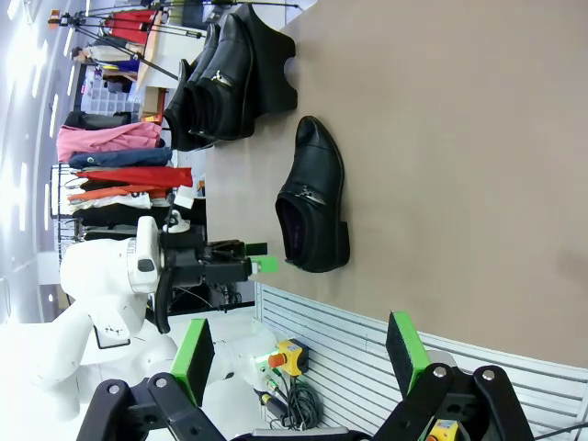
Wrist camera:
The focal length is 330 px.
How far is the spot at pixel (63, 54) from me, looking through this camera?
about 13.7 feet
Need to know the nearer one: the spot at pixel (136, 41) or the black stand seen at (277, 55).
the black stand seen at (277, 55)
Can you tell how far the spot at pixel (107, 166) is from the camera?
about 6.2 feet
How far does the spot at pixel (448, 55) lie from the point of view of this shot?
about 1.2 feet
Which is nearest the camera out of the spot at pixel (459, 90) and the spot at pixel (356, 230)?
the spot at pixel (459, 90)
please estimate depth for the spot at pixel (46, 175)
about 15.0 feet
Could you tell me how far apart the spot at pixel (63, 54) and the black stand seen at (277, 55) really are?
about 19.5 feet
